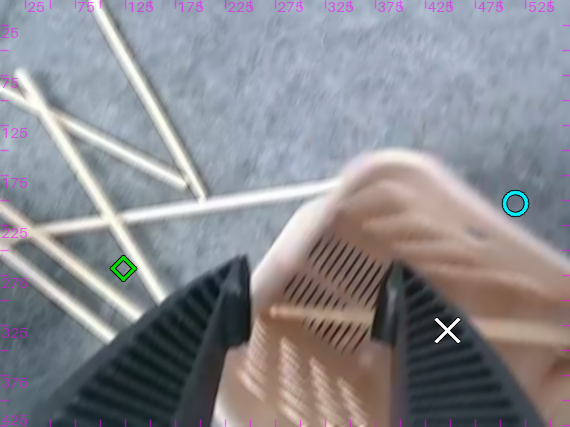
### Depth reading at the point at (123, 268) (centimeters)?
about 29.4 centimeters

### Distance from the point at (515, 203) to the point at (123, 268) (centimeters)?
about 20.6 centimeters

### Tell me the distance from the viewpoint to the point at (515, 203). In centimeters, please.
about 29.1 centimeters

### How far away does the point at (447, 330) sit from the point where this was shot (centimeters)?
about 10.6 centimeters

